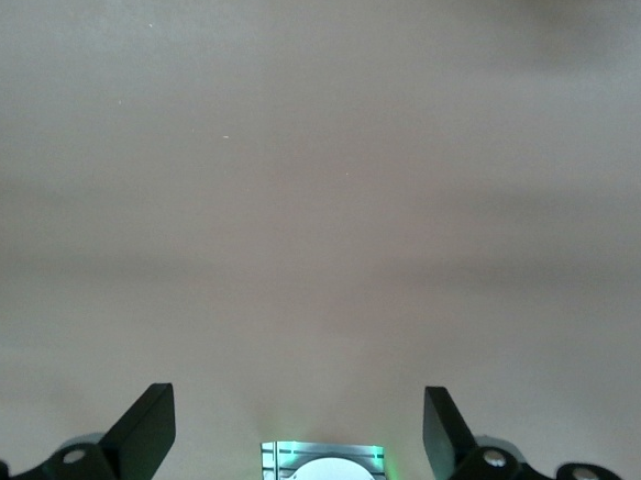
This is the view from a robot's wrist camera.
Q: Pixel (213, 65) — depth?
A: It's about 19.4 inches away.
Q: farther from camera: pixel (157, 108) or pixel (94, 285)?
A: pixel (94, 285)
Q: Which one is closer to the lens, pixel (582, 7) or pixel (99, 182), in this image?
A: That's pixel (582, 7).
